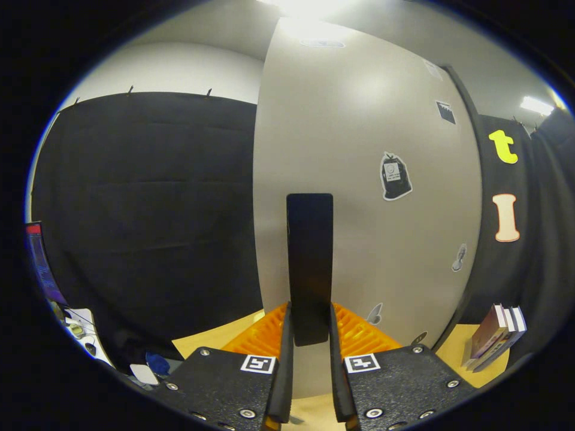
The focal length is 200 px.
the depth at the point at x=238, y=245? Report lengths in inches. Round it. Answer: 43
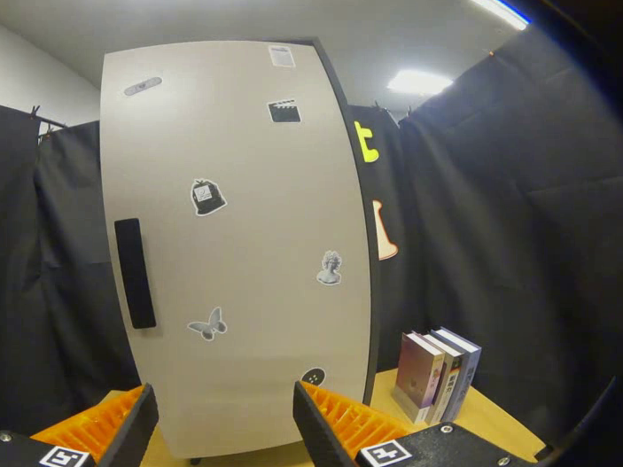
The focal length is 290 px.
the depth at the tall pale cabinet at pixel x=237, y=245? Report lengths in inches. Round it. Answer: 13
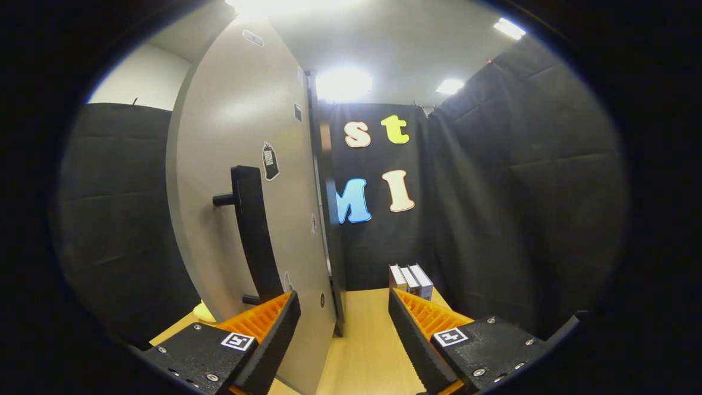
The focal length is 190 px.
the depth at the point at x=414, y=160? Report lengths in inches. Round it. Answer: 45
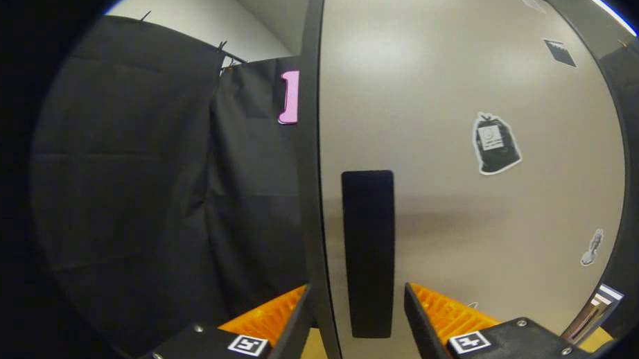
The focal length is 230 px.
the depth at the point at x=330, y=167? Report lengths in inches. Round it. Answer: 7
